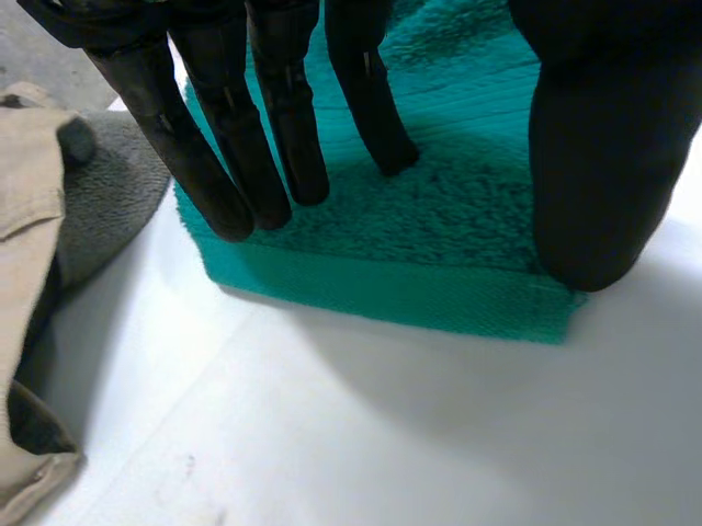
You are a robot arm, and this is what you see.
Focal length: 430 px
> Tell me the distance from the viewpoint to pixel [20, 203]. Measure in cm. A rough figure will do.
~19cm
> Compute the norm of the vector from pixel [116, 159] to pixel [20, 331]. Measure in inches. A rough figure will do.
~5in
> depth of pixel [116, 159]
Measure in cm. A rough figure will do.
~26cm
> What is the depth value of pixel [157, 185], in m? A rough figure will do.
~0.27m
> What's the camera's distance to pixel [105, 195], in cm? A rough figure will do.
~25cm
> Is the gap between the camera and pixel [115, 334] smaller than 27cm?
yes
